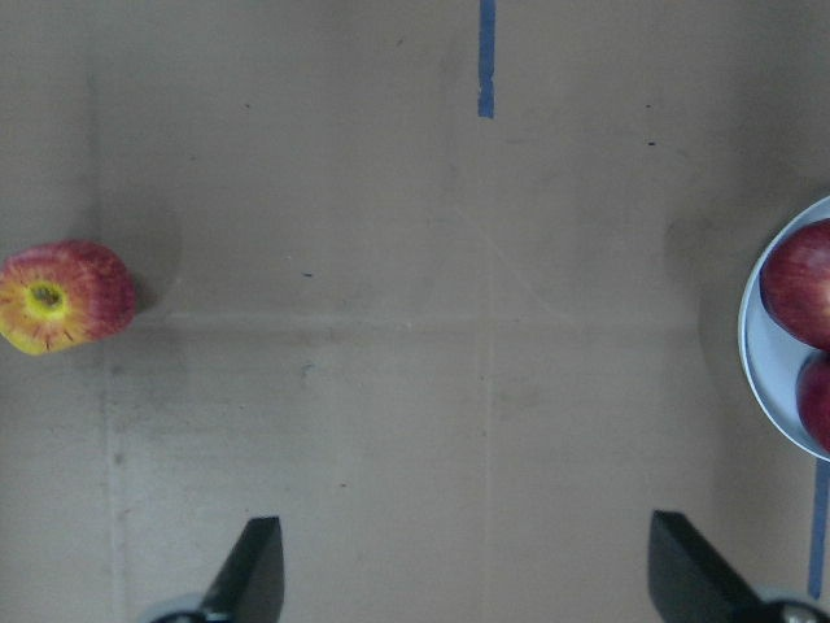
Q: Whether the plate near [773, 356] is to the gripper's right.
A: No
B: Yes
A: B: Yes
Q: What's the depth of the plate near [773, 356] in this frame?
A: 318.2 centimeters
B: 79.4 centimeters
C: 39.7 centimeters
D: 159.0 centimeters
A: C: 39.7 centimeters
